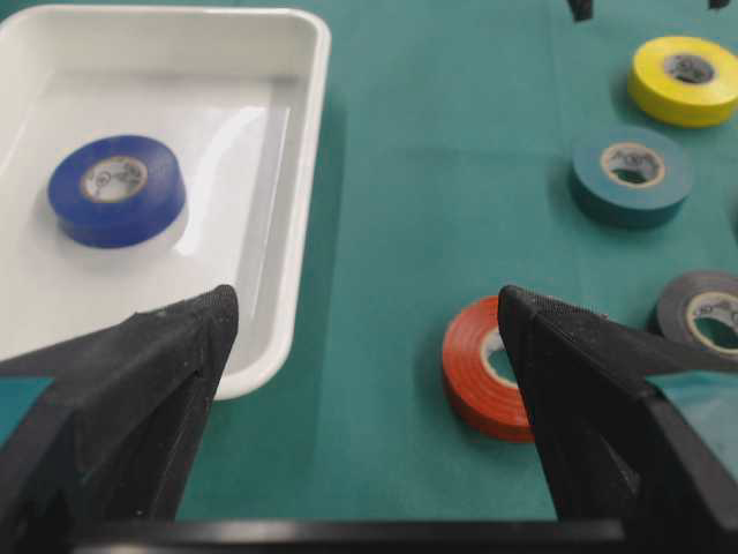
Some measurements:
Point (317, 468) and point (249, 238): which is further from the camera?
Answer:
Point (249, 238) is deeper.
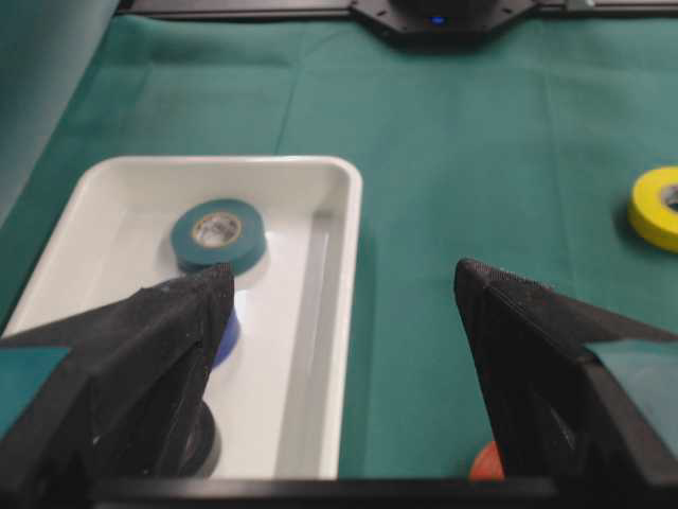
Point (22, 296) and point (470, 99): which is further from the camera?
Answer:
Point (470, 99) is deeper.
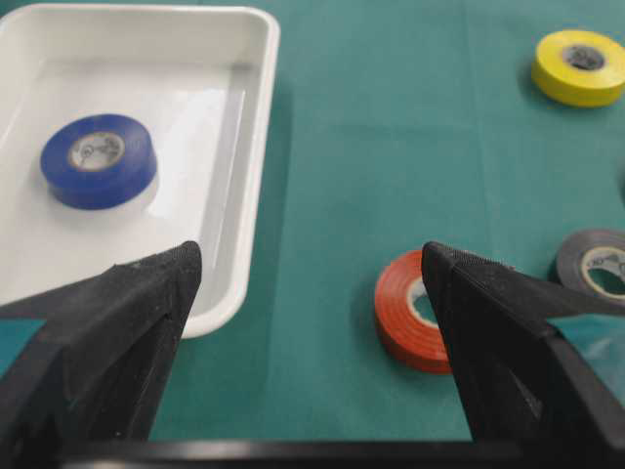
Point (440, 356) and point (332, 129): which is further from the camera?
Answer:
Point (332, 129) is deeper.
